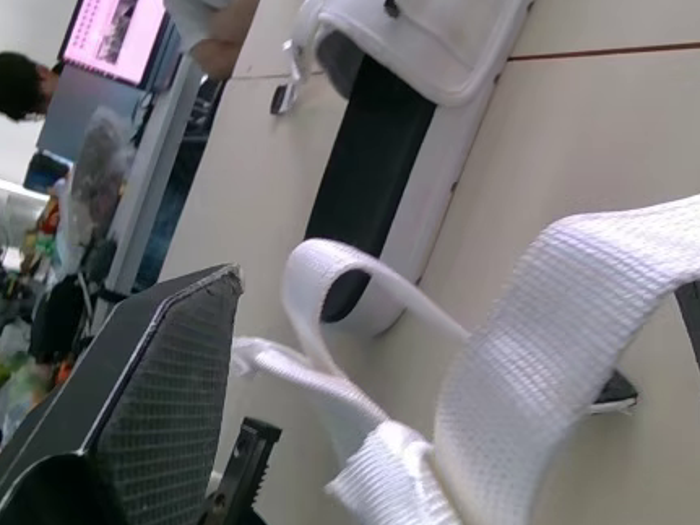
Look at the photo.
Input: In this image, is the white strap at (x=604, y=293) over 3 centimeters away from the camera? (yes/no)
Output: yes
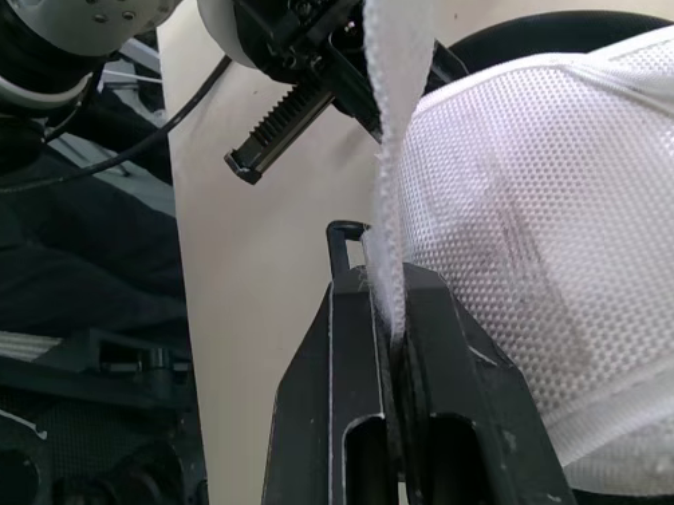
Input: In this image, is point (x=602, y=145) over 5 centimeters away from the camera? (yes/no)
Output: yes
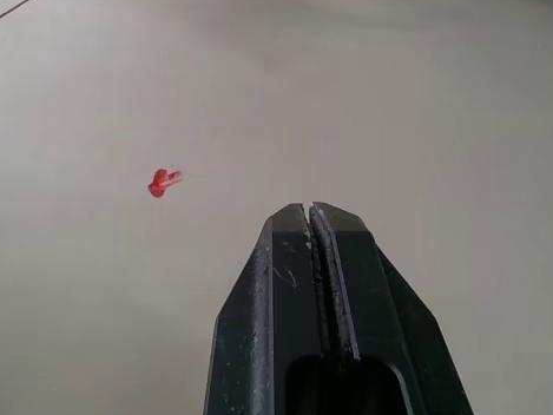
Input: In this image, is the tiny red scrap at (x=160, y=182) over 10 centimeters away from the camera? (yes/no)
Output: yes
